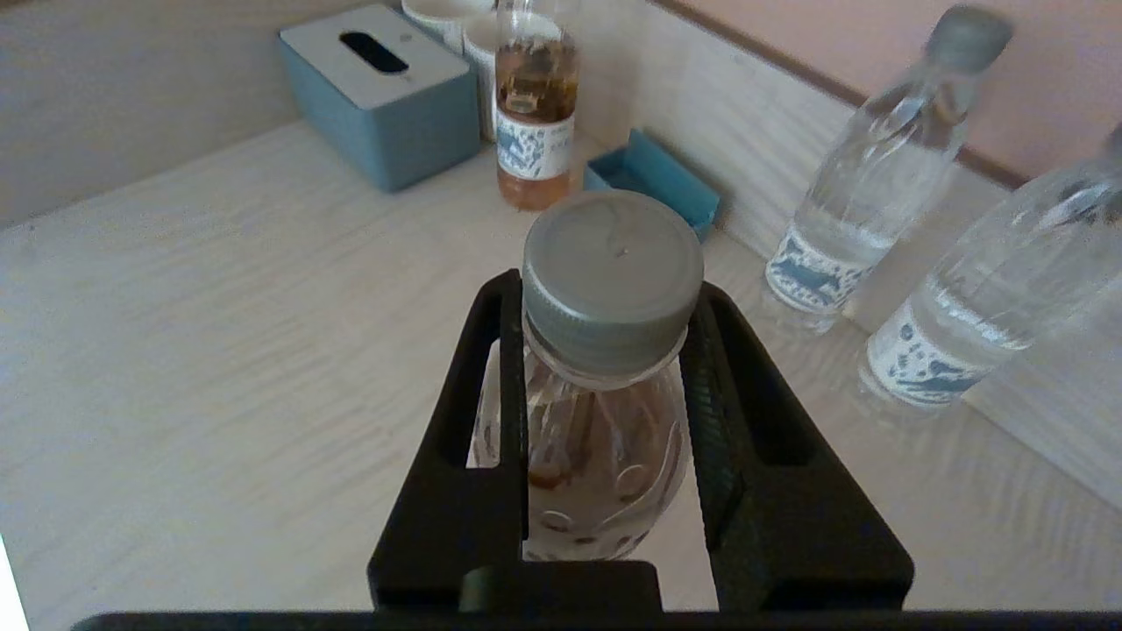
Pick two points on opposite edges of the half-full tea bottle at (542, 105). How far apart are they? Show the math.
Actual size ≈ 6.3 cm
Edge pixels: (494, 107), (575, 105)
Size in the image = √((575 - 494)² + (107 - 105)²) = 81 px
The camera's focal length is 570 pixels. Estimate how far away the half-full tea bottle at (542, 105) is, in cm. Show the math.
Distance = focal length · actual size / size in the image = 570 · 6.3 / 81 = 44.3 cm
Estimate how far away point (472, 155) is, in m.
0.54
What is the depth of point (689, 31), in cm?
41.8
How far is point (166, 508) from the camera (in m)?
0.33
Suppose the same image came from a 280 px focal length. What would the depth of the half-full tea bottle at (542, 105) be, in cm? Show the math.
Distance = focal length · actual size / size in the image = 280 · 6.3 / 81 = 21.8 cm
